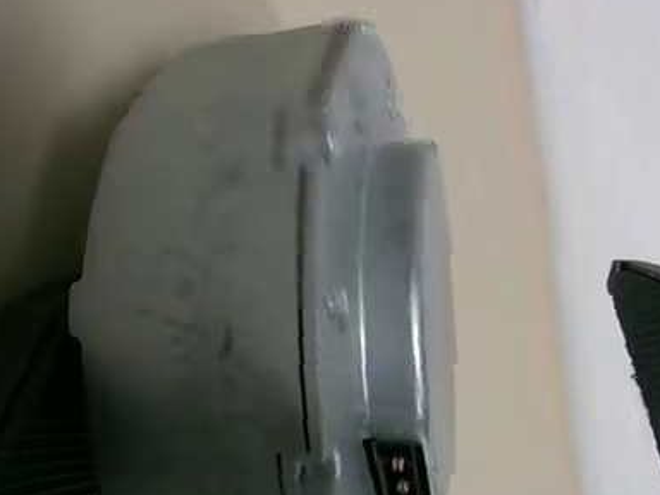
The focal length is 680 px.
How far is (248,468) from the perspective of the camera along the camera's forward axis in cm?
6.9

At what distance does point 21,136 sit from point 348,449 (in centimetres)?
5.7

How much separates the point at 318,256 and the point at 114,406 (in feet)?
0.090

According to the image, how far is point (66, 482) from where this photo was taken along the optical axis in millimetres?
72

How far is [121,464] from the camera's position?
7.4 cm

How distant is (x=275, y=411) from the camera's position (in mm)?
67

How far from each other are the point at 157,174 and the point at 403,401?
1.46 inches

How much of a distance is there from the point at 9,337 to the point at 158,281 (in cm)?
1.8

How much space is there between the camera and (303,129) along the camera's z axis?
7.2 centimetres

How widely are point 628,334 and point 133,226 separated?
2.81 inches

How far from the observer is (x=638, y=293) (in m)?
0.095

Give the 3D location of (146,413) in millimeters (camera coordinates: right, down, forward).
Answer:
(-19, 17, 71)

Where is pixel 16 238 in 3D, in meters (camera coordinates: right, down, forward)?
(-0.040, -0.001, 0.085)

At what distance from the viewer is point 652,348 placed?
91 mm

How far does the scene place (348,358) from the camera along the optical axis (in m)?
0.073

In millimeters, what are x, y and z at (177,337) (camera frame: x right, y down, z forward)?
(-16, 9, 69)

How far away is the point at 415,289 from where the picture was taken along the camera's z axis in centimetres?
7.8

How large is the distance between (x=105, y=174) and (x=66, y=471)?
0.033 meters
